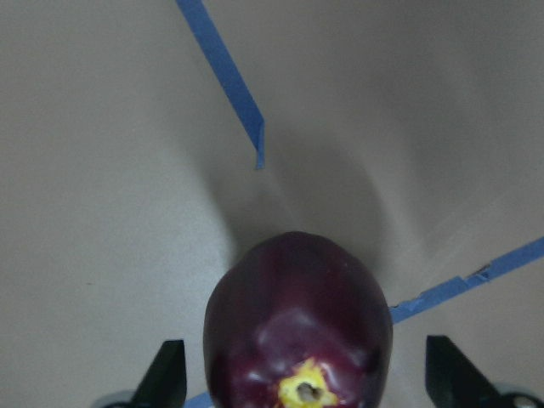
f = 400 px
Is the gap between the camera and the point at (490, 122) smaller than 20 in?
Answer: yes
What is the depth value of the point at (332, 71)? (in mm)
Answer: 174 mm
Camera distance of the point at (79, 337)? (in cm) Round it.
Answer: 21 cm
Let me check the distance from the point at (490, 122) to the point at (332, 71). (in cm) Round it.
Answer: 7 cm
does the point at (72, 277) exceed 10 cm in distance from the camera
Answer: yes
